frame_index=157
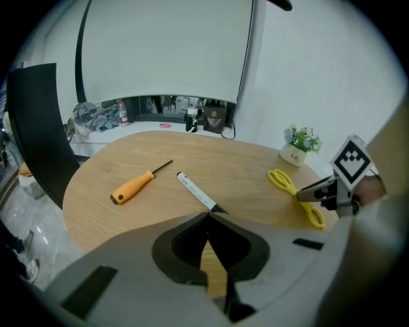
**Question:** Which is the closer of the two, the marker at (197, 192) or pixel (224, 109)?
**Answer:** marker at (197, 192)

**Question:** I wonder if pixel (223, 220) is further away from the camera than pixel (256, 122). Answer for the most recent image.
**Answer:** no

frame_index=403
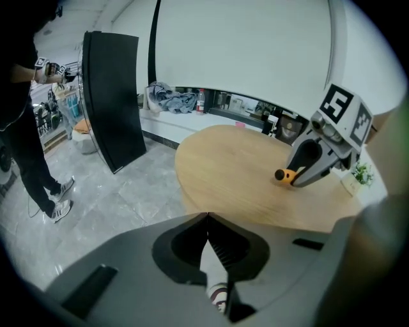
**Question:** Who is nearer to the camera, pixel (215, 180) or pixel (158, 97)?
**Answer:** pixel (215, 180)

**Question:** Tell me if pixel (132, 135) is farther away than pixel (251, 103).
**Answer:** no

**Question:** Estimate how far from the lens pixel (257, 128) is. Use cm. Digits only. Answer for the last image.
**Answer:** 76.4

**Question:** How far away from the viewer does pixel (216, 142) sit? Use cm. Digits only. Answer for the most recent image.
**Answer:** 29.3

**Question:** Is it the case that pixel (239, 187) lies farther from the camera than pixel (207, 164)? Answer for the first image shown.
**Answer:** no

